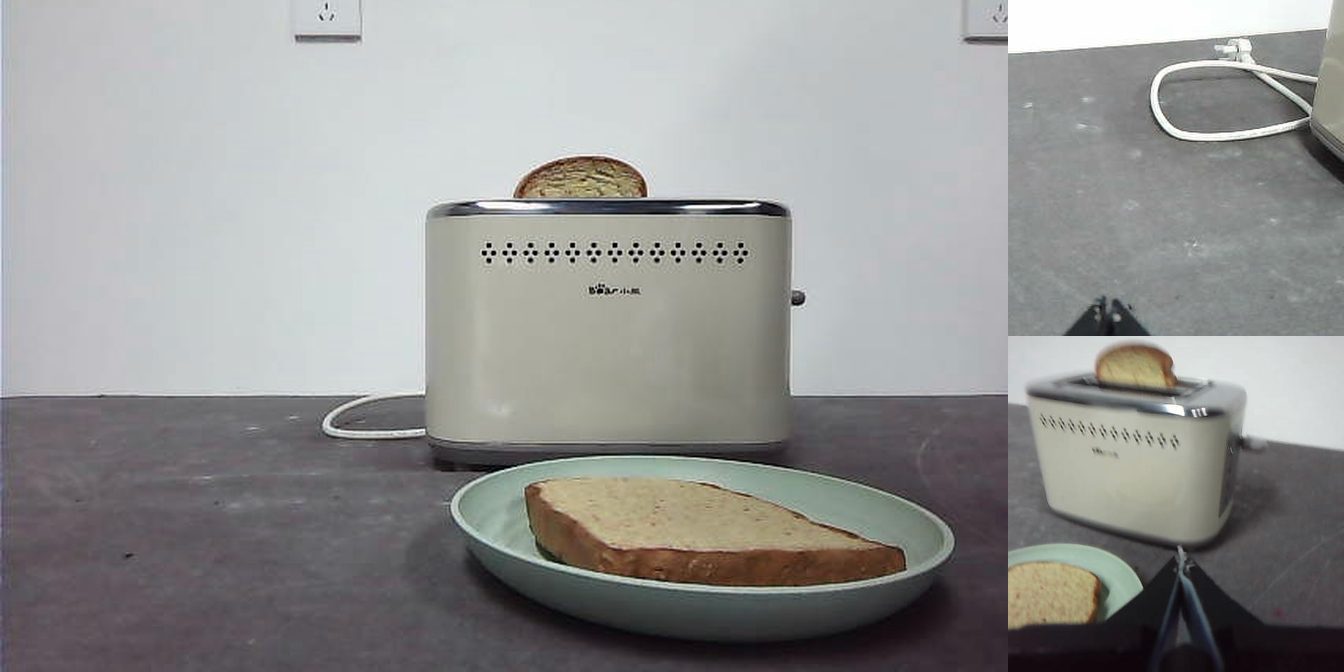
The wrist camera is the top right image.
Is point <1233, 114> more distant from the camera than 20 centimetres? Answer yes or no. Yes.
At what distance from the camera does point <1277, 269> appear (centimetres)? About 34.2 centimetres.
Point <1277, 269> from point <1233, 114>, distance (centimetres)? About 24.6 centimetres.
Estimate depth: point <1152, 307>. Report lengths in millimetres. About 304 millimetres.
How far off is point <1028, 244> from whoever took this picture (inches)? About 13.8 inches.
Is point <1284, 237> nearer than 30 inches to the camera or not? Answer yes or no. Yes.
